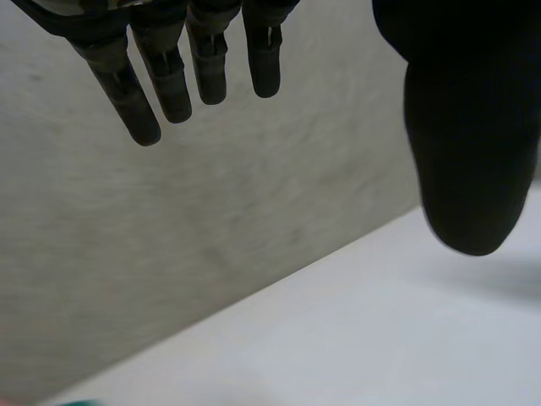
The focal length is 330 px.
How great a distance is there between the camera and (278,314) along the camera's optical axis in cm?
52.3

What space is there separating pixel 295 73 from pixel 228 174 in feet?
0.91

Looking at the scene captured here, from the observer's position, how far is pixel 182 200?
0.62 metres

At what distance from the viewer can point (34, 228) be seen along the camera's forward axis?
0.52 m

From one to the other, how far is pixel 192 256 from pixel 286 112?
36.1 centimetres

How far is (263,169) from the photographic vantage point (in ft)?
2.26

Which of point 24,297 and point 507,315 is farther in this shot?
point 24,297

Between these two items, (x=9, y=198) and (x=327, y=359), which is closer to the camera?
(x=327, y=359)

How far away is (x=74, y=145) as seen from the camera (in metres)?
0.55

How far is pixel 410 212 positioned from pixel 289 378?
60.4cm

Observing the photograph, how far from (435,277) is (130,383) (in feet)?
1.50

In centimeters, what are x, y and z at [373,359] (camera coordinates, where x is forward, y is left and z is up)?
(33.7, -10.4, -15.6)

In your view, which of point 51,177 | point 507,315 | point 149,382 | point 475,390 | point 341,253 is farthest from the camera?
point 341,253

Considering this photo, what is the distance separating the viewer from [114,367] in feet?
1.82

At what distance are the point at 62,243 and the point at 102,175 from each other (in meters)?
0.13

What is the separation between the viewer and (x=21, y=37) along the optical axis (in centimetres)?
52.4

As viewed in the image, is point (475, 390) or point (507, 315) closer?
point (475, 390)

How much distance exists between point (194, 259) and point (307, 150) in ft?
1.09

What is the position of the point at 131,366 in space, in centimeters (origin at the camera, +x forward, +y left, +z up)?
(53.6, 22.8, -26.2)

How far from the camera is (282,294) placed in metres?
0.61

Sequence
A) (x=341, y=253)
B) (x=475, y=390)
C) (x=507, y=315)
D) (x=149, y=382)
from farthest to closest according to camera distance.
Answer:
(x=341, y=253), (x=149, y=382), (x=507, y=315), (x=475, y=390)

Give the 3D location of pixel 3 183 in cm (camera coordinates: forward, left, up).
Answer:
(50.7, 41.2, 3.4)

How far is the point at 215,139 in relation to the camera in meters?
0.65
